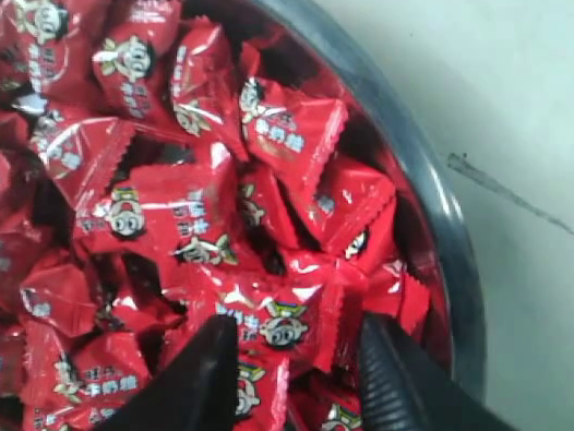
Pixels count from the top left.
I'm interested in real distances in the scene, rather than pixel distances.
(1) distance from the spot at (336, 75) to the spot at (419, 319)?
Solution: I'd say 6.9 cm.
(2) Report the depth value at the spot at (265, 352).
Solution: Around 15.1 cm.
(3) Guess how far the spot at (405, 387) is from the lens.
Solution: Estimated at 8.5 cm.
